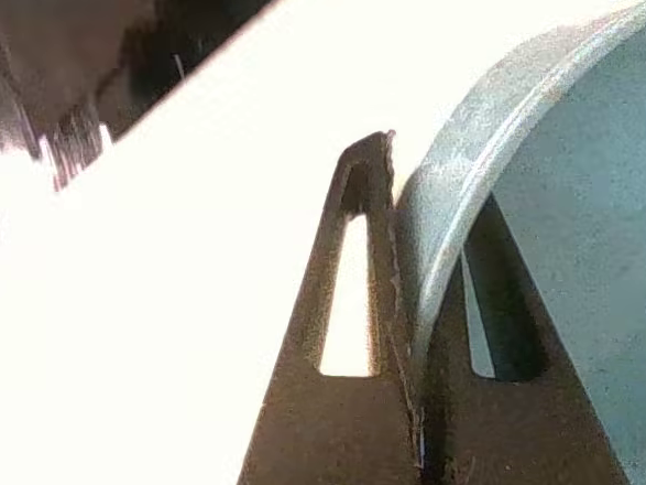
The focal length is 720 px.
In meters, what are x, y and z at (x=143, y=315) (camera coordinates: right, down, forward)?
(-0.074, 0.029, 0.298)

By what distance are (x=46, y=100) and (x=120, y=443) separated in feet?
0.498

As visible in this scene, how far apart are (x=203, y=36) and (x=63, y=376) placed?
151 mm

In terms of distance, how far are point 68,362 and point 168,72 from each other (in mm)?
127

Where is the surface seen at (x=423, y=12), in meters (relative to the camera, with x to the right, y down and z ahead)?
(0.039, -0.089, 0.271)

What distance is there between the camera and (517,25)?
0.277 meters

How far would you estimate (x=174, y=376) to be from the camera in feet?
1.023

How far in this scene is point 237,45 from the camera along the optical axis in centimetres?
26.4

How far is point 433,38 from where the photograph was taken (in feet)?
0.905

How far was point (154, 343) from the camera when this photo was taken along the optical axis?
30.4 cm

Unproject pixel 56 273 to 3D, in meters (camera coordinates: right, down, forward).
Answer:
(-0.105, 0.012, 0.284)

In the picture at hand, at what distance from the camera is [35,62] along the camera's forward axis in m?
0.252

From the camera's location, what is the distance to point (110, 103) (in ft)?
0.862

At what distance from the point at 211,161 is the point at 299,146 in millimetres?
35

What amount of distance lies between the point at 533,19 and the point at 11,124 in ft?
0.664

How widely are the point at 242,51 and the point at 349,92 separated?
0.045 m

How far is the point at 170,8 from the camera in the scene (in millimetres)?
254

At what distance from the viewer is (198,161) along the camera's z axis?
0.278 meters
